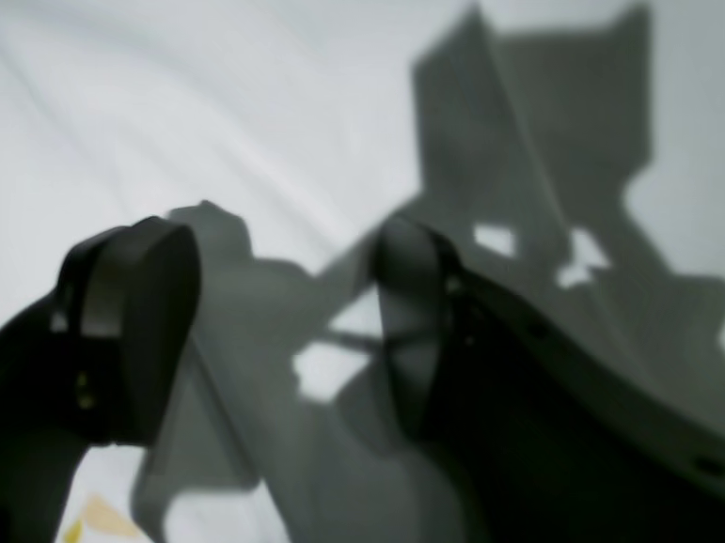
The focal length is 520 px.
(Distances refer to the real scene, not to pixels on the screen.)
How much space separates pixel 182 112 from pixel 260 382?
0.079m

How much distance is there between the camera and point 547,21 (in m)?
0.134

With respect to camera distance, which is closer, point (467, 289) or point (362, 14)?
point (467, 289)

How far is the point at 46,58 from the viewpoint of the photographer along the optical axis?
14.0cm

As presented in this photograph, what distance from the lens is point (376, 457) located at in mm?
138

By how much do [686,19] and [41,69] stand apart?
0.168 metres

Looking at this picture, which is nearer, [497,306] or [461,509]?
[497,306]

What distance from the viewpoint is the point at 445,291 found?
0.091m

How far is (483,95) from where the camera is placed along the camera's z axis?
13.6 centimetres

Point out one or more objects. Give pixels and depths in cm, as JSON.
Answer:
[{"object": "white cloth", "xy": [136, 74], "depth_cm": 13.9}]

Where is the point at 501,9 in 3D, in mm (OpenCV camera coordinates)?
(33, -64, 134)

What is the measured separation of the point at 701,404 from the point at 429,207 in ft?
0.252

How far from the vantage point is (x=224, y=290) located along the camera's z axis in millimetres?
138

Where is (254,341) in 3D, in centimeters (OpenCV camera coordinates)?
(-3.0, 1.9, 13.8)

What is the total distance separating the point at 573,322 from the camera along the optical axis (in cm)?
13.6

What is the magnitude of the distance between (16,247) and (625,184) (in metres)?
0.165

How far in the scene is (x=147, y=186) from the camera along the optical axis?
13.9 centimetres

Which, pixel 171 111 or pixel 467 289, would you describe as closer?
pixel 467 289
